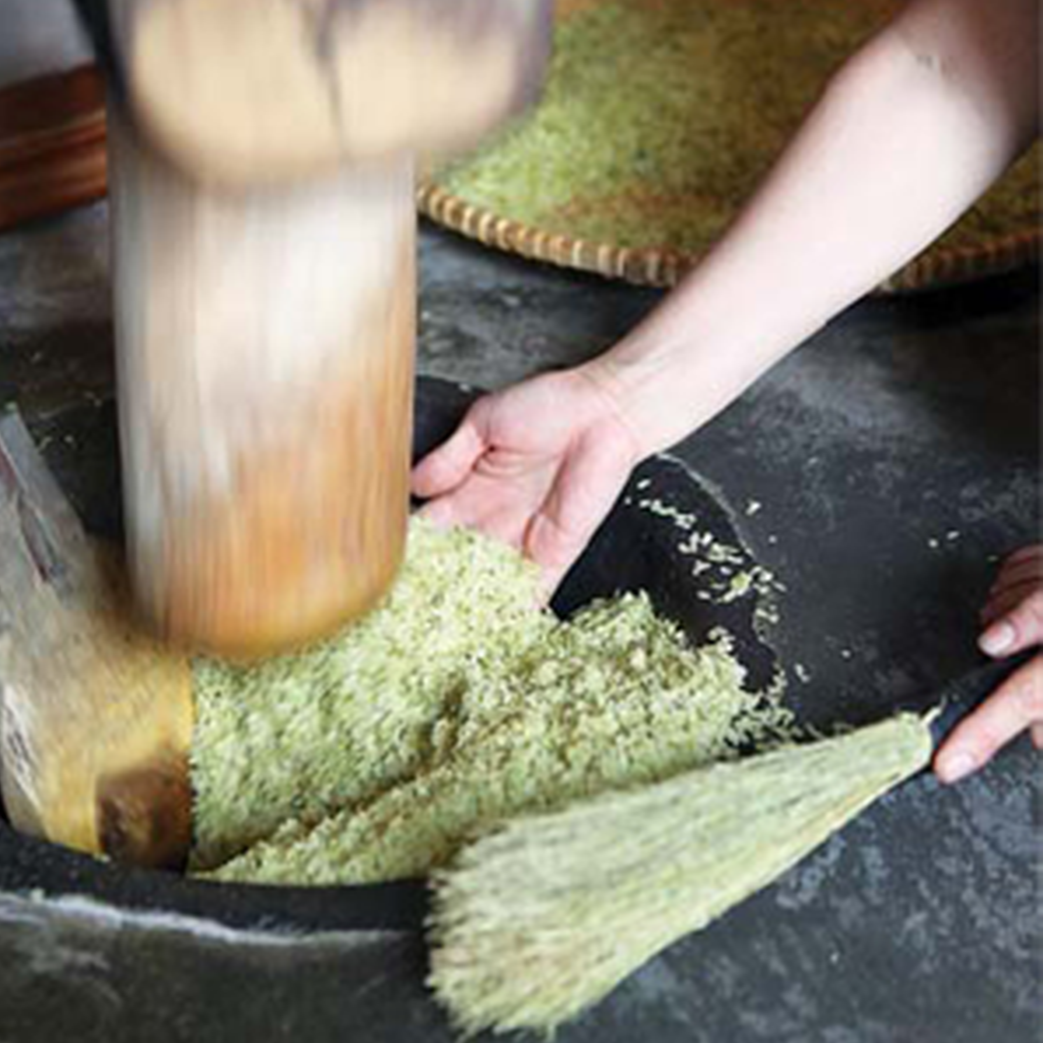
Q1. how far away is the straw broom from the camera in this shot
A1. Estimated at 1.49 m.

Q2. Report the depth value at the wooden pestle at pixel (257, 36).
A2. Around 1.27 m.

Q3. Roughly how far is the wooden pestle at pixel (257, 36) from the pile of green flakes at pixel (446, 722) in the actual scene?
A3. Around 0.54 m, point to point.

